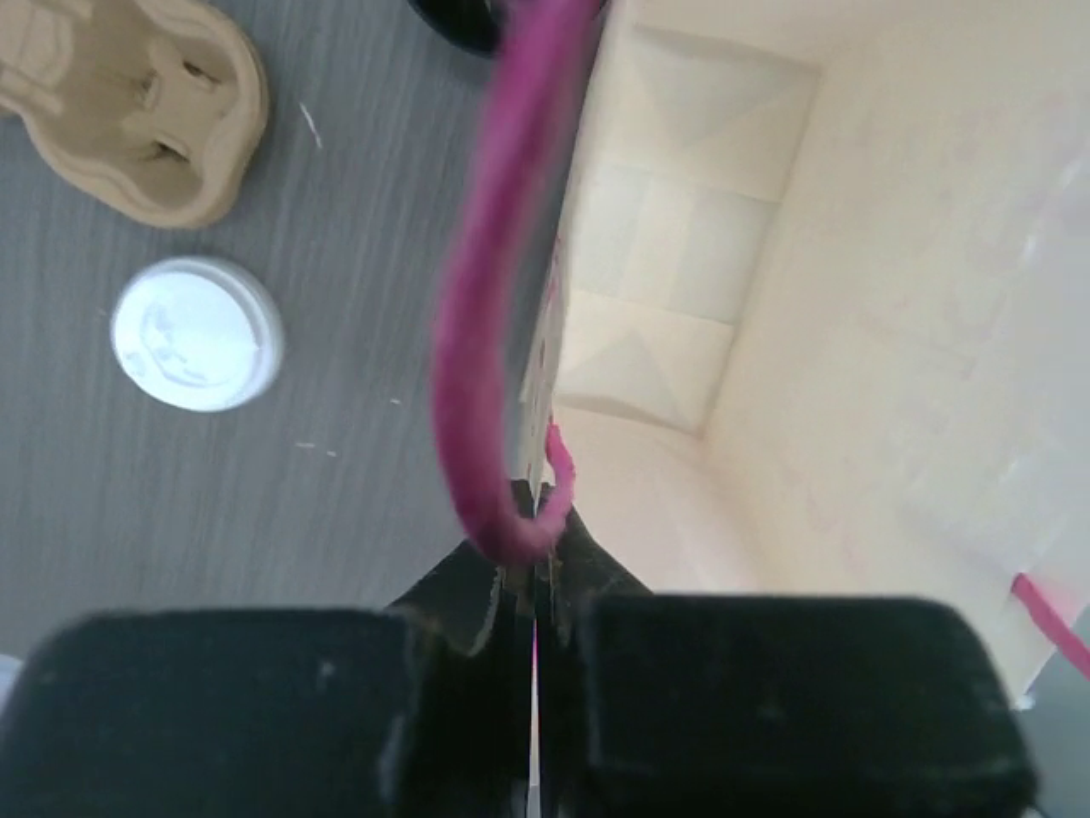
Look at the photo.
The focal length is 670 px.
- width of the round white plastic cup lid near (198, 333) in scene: 9.2 centimetres
